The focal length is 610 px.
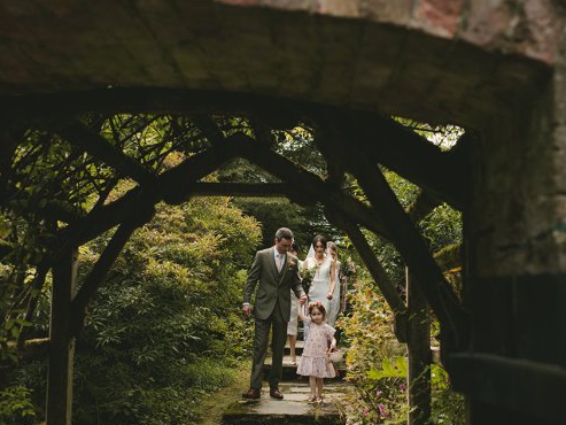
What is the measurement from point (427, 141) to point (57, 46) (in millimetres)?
1519

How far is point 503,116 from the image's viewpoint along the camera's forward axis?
1.97 meters

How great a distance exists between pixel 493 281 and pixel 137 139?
331cm

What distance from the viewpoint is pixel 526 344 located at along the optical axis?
177 cm

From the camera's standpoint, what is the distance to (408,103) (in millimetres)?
2126

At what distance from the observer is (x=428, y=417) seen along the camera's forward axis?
4.12 metres

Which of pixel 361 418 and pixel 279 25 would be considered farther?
pixel 361 418

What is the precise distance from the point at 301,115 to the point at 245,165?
34.5ft

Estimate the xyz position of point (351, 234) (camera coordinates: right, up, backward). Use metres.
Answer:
(0.42, -0.14, -3.73)

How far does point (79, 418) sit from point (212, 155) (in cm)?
340

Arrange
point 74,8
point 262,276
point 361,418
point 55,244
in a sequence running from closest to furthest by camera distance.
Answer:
point 74,8 < point 55,244 < point 361,418 < point 262,276

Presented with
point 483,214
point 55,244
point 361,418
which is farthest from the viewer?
point 361,418

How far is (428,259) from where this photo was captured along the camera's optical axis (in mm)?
2578

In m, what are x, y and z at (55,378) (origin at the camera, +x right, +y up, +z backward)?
(-1.64, -1.19, -4.44)

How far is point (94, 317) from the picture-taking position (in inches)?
244

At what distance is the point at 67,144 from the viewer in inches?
143

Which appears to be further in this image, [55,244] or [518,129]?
[55,244]

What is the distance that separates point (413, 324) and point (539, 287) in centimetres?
252

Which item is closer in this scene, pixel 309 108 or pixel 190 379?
pixel 309 108

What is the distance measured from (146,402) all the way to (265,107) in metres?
4.47

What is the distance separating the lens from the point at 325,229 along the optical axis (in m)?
16.5

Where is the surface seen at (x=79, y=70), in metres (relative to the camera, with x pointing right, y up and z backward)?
(-0.69, 0.48, -2.09)

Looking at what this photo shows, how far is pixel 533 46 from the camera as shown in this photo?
5.33 feet
